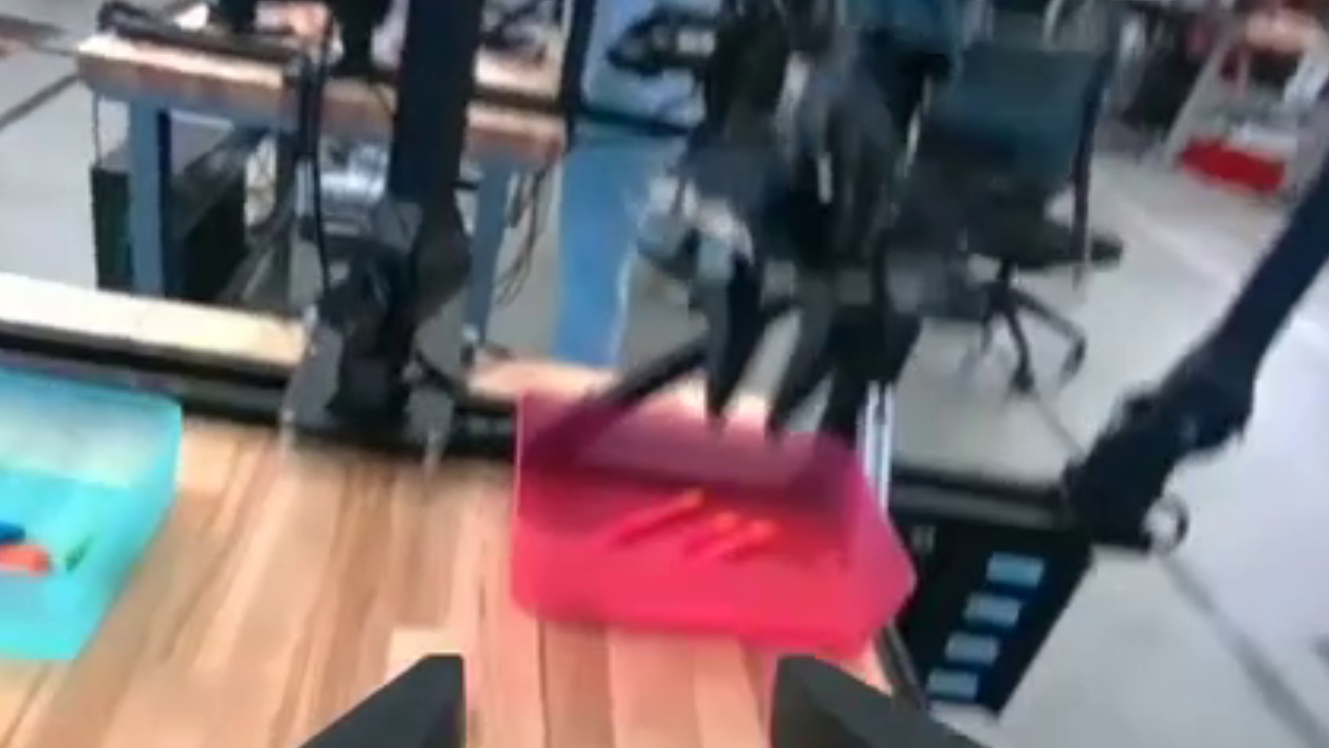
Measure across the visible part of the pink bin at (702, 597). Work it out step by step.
Actual span ~ 27.4 cm
Edges: (515, 493), (902, 546)
Apparent span = sqrt((902 - 515)**2 + (546 - 493)**2) = 391 px
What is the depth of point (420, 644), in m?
0.618
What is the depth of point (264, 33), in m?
1.773
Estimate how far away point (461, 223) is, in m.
0.737
